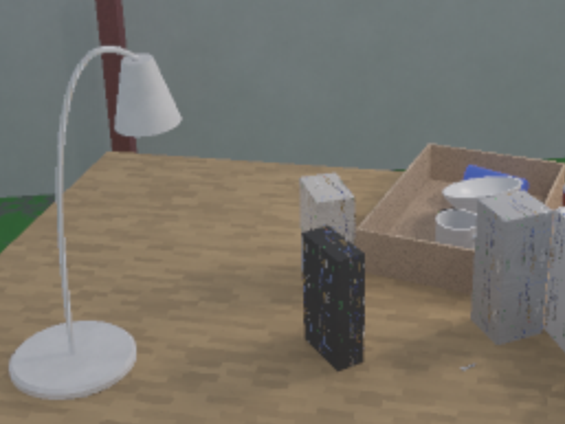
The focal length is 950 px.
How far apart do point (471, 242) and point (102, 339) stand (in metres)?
0.571

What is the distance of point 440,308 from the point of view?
1410 mm

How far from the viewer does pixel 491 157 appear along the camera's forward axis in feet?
5.706

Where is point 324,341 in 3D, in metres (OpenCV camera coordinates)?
(0.059, 0.176, 1.295)

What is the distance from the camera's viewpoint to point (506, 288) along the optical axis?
1281 mm

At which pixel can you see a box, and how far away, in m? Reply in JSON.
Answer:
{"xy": [511, 266], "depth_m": 1.267}

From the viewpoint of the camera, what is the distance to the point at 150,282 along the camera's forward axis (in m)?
1.510

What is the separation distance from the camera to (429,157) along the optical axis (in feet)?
5.882

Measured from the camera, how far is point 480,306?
4.406ft

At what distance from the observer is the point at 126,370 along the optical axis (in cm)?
128.4

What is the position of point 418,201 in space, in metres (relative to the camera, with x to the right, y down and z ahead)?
(0.253, -0.020, 1.731)

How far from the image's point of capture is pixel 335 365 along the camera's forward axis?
1.282 metres
